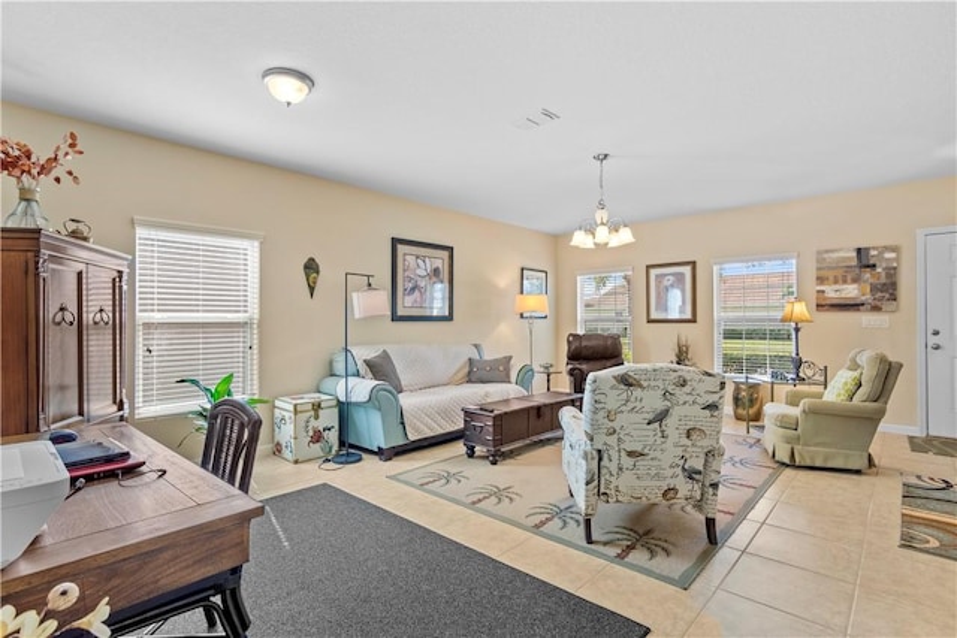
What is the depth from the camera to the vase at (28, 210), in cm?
232.6
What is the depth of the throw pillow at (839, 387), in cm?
392.5
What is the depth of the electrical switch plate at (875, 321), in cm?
506.2
